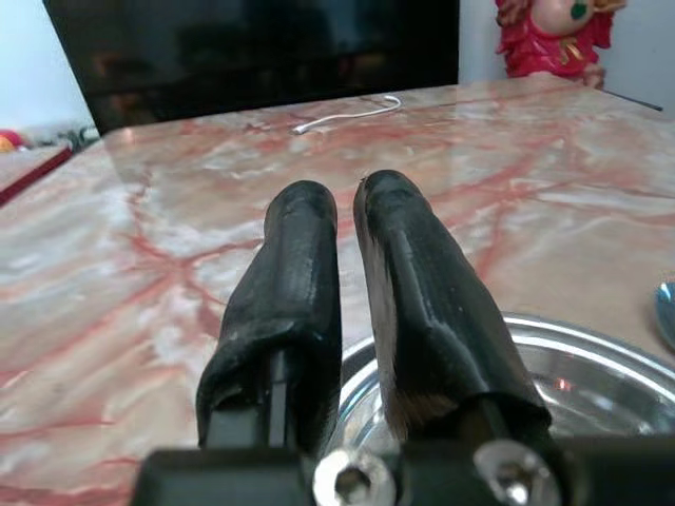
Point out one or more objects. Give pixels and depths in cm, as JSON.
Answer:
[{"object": "bowl", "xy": [591, 369], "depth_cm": 18.1}]

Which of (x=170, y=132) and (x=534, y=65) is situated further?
(x=534, y=65)

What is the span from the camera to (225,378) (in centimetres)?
7.3

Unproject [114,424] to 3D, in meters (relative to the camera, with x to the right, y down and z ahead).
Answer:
(-0.123, 0.099, 0.236)

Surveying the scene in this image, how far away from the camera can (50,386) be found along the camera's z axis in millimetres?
266

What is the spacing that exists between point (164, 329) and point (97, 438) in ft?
0.275

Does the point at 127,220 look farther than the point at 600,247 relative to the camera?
Yes

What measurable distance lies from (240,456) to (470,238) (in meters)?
0.326

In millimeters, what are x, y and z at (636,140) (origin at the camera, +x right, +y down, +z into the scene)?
(348, -121, 497)

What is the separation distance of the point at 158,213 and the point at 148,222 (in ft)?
0.074

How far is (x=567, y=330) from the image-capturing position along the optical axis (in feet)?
0.645

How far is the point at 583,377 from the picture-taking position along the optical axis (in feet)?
0.596

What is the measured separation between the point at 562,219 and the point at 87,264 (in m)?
0.426

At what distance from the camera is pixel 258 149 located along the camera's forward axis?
24.76 inches

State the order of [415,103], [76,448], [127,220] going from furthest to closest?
[415,103] → [127,220] → [76,448]

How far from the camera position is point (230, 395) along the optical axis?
0.237 feet

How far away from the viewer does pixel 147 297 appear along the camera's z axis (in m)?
0.335

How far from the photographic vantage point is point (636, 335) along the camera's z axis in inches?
9.64
